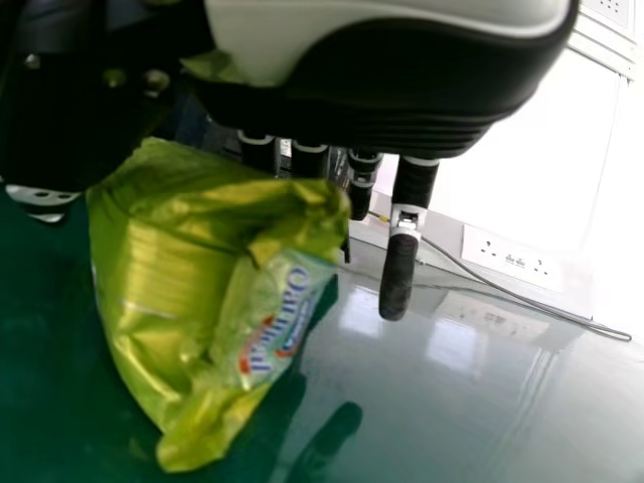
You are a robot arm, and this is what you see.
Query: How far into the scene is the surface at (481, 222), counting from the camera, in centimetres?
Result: Maybe 73 cm.
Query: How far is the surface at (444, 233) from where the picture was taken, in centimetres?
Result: 66 cm or so.
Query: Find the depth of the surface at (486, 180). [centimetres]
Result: The surface at (486, 180) sits about 74 cm away.
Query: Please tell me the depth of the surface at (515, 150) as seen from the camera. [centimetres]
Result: Looks like 75 cm.
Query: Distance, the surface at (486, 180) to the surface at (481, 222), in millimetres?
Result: 92 mm
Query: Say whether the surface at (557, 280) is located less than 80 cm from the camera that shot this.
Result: yes
